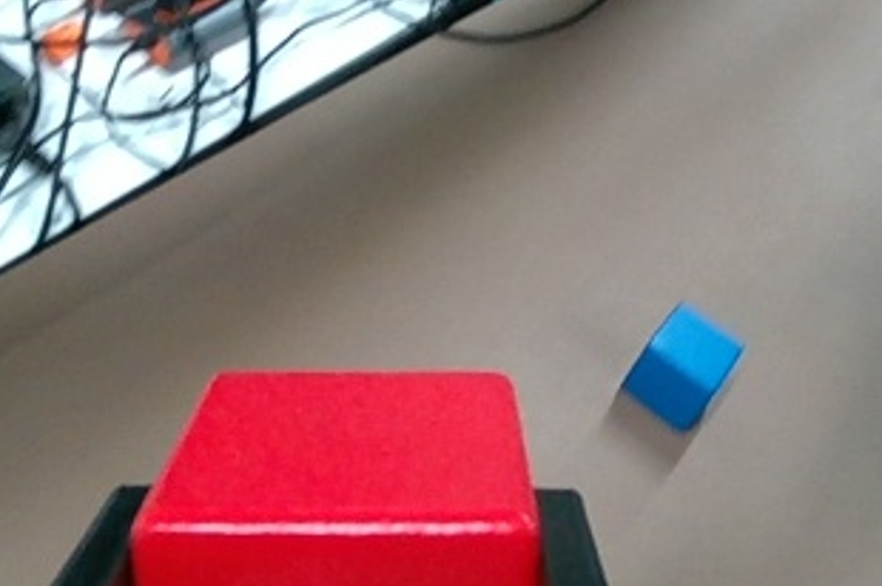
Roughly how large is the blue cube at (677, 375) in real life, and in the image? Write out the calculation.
Actual span ≈ 6.7 cm
Edges: (654, 410), (714, 324)
Span in pixels = sqrt((714 - 654)^2 + (410 - 324)^2) = 105 px
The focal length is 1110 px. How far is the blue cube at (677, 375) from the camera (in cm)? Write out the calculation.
Depth = focal length * actual span / span in pixels = 1110 * 6.7 / 105 = 70.8 cm
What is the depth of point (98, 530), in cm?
14.4
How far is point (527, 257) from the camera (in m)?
0.781
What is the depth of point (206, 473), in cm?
14.2
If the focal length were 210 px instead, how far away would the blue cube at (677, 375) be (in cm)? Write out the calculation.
Depth = focal length * actual span / span in pixels = 210 * 6.7 / 105 = 13.4 cm
